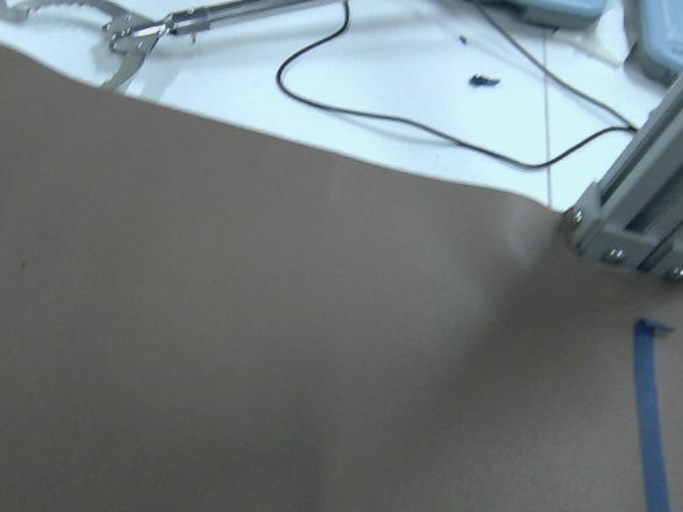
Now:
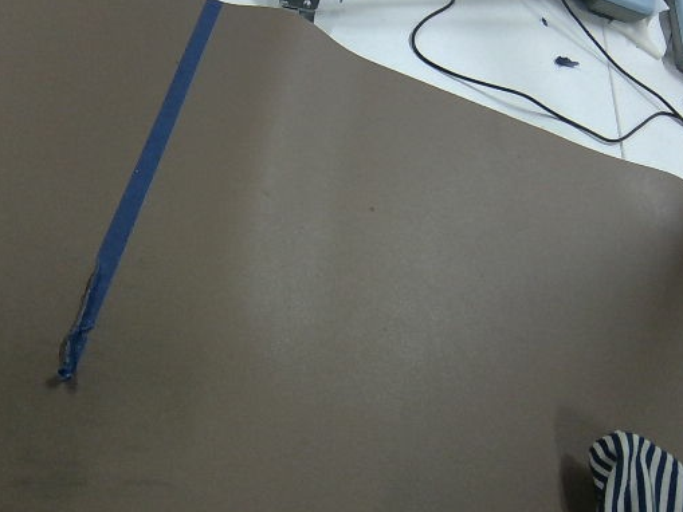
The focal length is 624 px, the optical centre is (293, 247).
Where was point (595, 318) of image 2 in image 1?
[336, 400]
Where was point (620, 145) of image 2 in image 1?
[547, 170]
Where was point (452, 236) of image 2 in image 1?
[141, 297]
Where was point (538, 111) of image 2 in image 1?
[432, 140]
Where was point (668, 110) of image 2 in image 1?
[621, 124]
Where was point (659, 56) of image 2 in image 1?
[618, 64]
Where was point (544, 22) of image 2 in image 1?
[462, 40]
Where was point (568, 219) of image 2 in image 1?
[335, 265]
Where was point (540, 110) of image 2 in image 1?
[434, 139]
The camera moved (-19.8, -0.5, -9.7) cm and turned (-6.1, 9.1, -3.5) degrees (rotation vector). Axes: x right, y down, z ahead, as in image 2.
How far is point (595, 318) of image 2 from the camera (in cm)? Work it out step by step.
Match in image 1: (336, 400)
Lens distortion: small
Corrected for the turn = (336, 400) rotated by (6.1, -9.1, 3.5) degrees = (230, 331)
Shift in x = 230 - 595 = -365 px
Pixels from centre = 230 - 293 = -63 px
Depth = (focal length * move right - pixels from centre * move ahead) / shift = (624 * (-19.8) - (-63) * (-9.7)) / (-365) = (-12355.2 - 611.1) / (-365) = -12966.3 / (-365) = 35.5 cm
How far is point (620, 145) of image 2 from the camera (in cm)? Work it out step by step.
Match in image 1: (547, 170)
Lens distortion: small
Corrected for the turn = (547, 170) rotated by (6.1, -9.1, 3.5) degrees = (447, 119)
Shift in x = 447 - 620 = -173 px
Pixels from centre = 447 - 293 = 154 px
Depth = (focal length * move right - pixels from centre * move ahead) / shift = (624 * (-19.8) - 154 * (-9.7)) / (-173) = (-12355.2 - (-1493.8)) / (-173) = -10861.4 / (-173) = 62.8 cm
